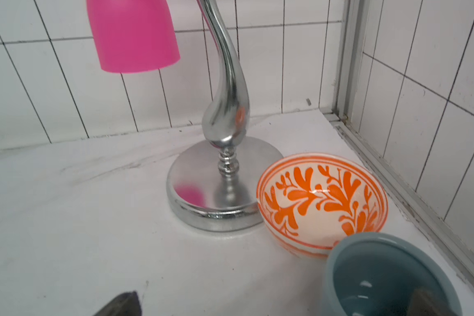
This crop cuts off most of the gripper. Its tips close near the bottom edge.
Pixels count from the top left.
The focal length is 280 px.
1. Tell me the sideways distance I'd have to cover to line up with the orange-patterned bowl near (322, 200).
Right: 2.0in.
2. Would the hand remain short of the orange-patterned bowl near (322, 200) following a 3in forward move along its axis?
Yes.
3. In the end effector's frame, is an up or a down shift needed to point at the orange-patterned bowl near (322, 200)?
Down.
